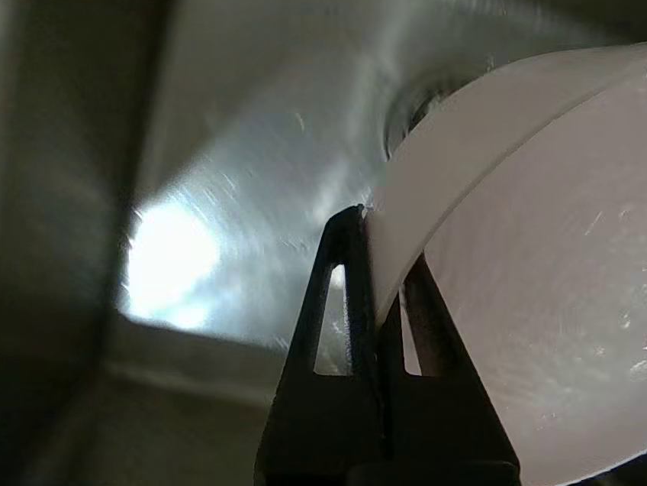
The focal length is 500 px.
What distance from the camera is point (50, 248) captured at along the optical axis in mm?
248

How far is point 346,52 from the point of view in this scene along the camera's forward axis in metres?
0.408

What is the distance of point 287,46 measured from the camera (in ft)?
1.307

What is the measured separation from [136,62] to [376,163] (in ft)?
0.683

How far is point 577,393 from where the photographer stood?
0.578 ft

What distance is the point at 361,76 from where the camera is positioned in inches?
16.36

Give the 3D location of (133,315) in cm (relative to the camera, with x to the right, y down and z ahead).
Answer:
(-16.7, 6.3, 43.1)

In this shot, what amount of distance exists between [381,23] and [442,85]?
2.89 inches

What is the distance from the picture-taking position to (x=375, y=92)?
1.381 ft

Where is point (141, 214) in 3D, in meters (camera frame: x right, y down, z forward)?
(-0.153, -0.024, 0.414)

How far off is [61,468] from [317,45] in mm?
367

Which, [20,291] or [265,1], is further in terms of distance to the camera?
[265,1]

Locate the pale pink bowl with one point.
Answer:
(603, 257)

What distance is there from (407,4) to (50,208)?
31.6 centimetres

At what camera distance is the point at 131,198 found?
0.404 metres

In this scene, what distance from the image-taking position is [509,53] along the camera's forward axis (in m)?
0.427
